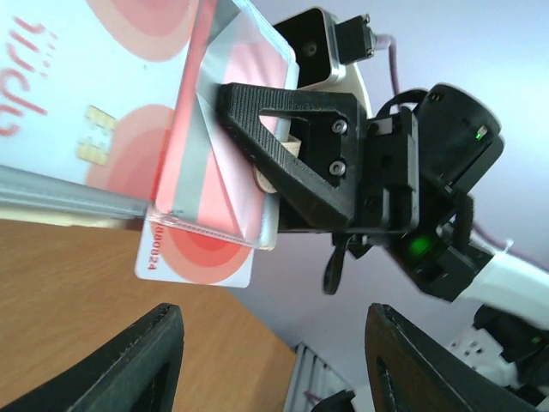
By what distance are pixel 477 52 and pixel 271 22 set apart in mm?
387

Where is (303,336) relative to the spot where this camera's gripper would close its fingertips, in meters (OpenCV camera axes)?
(0.071, 0.271, 0.670)

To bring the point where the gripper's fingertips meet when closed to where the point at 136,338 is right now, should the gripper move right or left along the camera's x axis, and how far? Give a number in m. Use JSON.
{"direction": "left", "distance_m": 0.030}

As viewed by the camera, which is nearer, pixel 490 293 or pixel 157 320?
pixel 157 320

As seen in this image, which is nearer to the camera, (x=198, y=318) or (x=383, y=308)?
(x=383, y=308)

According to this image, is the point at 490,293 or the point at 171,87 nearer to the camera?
the point at 171,87

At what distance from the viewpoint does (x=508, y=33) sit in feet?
1.886

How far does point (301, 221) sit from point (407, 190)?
0.052m

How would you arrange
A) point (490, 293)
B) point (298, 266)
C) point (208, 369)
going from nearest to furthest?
point (490, 293), point (208, 369), point (298, 266)

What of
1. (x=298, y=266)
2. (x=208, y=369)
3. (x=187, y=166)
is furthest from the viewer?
(x=298, y=266)

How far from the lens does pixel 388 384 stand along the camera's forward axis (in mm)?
85

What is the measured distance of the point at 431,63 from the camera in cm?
60.2

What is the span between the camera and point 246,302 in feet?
2.525

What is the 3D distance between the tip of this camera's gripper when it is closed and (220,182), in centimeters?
5.1

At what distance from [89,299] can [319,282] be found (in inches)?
17.54

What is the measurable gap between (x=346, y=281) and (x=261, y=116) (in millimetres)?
640

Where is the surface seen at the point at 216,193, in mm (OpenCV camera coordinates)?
(-19, -3, 117)

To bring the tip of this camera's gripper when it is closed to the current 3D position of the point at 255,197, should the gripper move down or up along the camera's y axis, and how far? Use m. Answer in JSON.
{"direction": "up", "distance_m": 0.036}

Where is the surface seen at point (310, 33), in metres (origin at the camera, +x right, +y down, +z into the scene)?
(0.022, -0.096, 0.188)

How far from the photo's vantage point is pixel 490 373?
38.3 cm

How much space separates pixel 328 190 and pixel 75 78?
100 millimetres

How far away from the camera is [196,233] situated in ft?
0.367

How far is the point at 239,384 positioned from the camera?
54.6 cm

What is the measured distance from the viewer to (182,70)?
103mm

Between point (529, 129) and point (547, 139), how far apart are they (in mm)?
37

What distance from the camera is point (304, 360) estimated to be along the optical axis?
0.723 metres

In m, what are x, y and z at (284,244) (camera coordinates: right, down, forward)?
(0.027, 0.088, 0.731)
